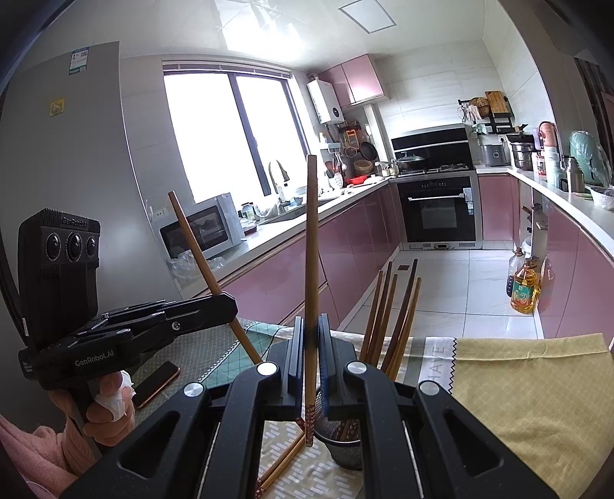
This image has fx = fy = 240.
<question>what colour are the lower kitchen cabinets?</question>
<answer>They're pink.</answer>
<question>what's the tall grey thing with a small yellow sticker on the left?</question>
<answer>a fridge</answer>
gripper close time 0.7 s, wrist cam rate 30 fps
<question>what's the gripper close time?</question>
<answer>0.7 s</answer>
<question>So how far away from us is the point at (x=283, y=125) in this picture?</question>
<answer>~201.0 cm</answer>
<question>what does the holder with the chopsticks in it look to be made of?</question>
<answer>It looks like dark metal mesh.</answer>
